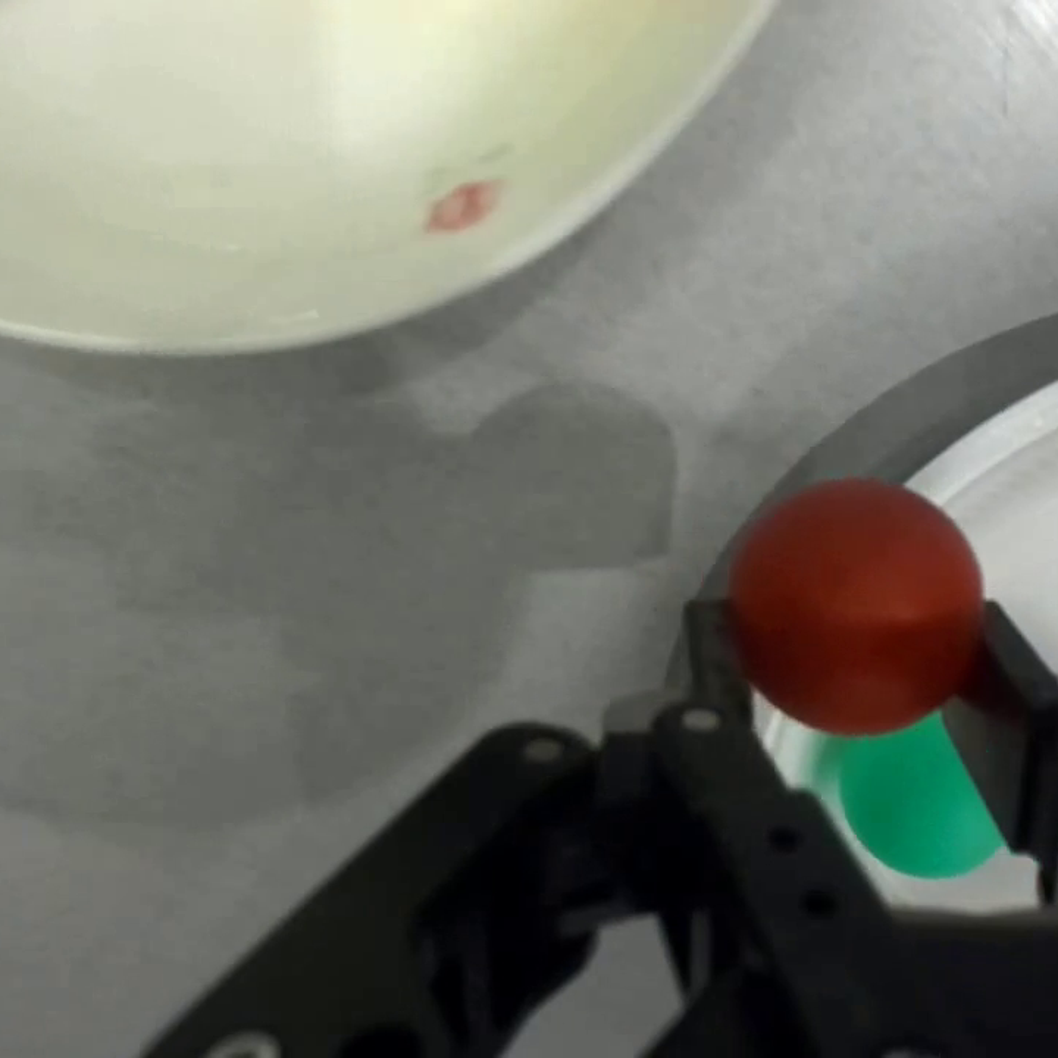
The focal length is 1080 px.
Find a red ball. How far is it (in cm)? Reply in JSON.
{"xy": [858, 597], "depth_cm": 14.9}
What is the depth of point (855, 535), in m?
0.153
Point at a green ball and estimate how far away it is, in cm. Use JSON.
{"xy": [917, 813], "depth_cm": 24.2}
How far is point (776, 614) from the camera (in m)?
0.154
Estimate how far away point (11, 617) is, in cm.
23.8
